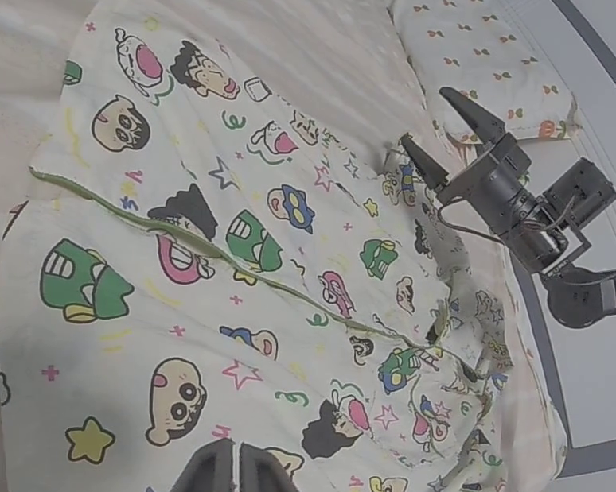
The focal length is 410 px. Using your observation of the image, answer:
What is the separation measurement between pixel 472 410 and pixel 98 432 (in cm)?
41.4

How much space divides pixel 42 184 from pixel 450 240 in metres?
0.532

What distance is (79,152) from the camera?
0.212 metres

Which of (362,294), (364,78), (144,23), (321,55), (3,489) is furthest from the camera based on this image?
(364,78)

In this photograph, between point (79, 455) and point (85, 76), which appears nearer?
point (79, 455)

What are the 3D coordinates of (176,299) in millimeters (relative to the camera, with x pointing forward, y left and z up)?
(233, 77, -32)

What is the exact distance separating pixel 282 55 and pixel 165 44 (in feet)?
0.670

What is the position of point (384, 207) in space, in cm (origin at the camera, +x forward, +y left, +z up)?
(48.4, -9.0, 4.5)

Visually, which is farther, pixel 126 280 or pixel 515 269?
pixel 515 269

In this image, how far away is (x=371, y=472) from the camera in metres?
0.297

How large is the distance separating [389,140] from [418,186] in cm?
9.2

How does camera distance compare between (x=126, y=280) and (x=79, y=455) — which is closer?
(x=79, y=455)

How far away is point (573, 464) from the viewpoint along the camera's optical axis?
76.2cm

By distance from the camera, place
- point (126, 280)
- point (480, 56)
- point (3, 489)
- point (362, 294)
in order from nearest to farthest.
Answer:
1. point (3, 489)
2. point (126, 280)
3. point (362, 294)
4. point (480, 56)

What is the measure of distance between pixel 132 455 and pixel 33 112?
19.8 centimetres

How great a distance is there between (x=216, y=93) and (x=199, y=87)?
15mm

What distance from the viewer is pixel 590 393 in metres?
0.785

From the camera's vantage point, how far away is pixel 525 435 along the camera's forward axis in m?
0.645

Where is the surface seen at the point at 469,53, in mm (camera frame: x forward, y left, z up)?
(950, -413, 468)

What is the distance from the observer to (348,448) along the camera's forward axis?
0.929ft

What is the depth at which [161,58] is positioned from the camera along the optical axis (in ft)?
0.956

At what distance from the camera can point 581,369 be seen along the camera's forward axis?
0.811 meters

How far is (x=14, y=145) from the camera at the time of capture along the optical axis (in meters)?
0.187
